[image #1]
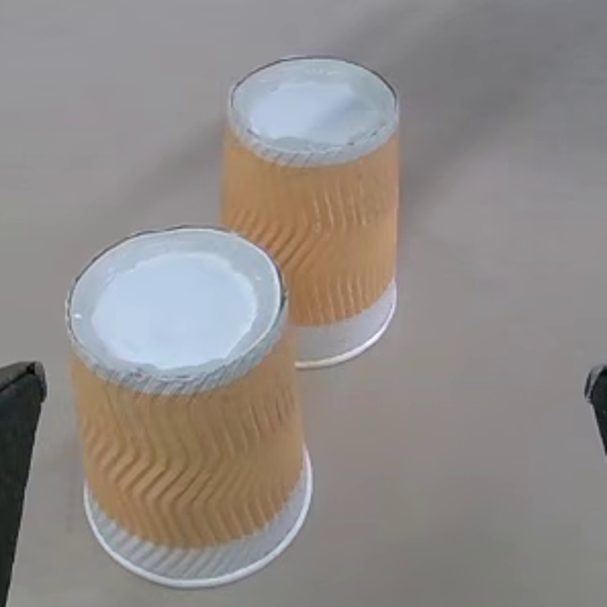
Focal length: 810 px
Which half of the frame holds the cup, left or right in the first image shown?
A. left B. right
A
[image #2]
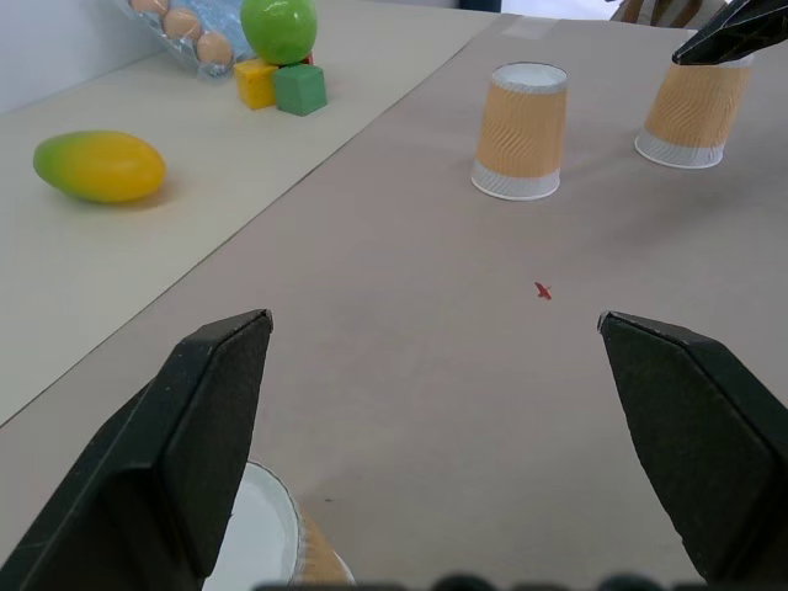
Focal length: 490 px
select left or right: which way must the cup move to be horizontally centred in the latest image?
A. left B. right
A
